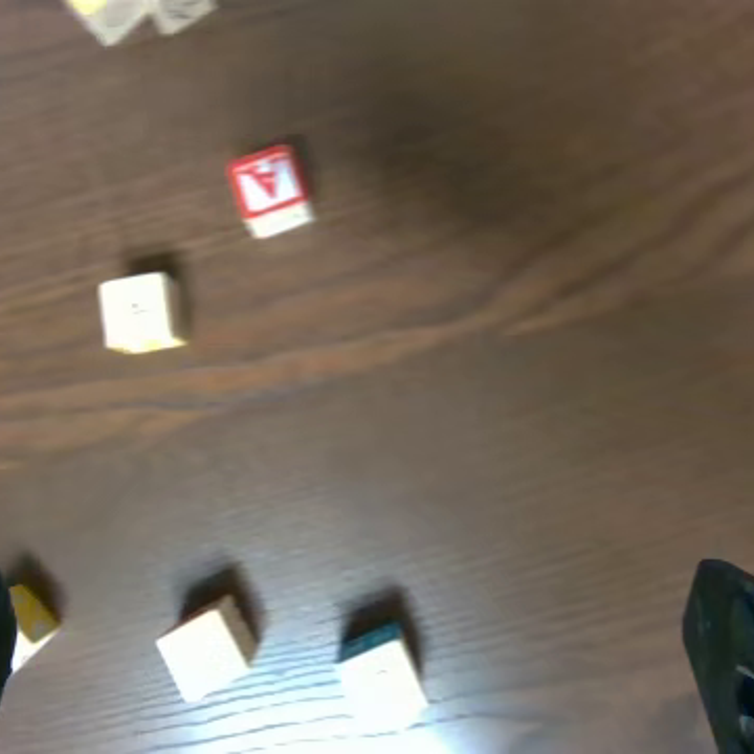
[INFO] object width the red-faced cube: 0.032 metres.
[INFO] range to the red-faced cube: 0.312 metres.
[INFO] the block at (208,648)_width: 0.038 metres.
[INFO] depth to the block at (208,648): 0.295 metres.
